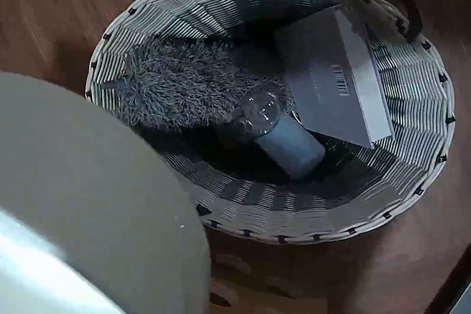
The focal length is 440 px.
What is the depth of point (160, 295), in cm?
9.0
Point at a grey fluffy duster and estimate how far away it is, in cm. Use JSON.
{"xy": [187, 81], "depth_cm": 57.1}
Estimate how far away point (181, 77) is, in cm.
56.5
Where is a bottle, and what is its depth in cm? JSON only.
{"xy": [285, 144], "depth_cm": 70.4}
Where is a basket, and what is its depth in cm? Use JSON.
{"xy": [429, 144], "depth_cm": 46.8}
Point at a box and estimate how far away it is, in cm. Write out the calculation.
Pixel: (341, 75)
Endpoints: (314, 13), (347, 141)
Size in pixels = √((347 − 314)² + (141 − 13)²) = 132 px
True size ≈ 16.1 cm
Distance = focal length × true size / size in pixels = 440 × 16.1 / 132 = 53.7 cm
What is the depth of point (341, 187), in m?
0.606
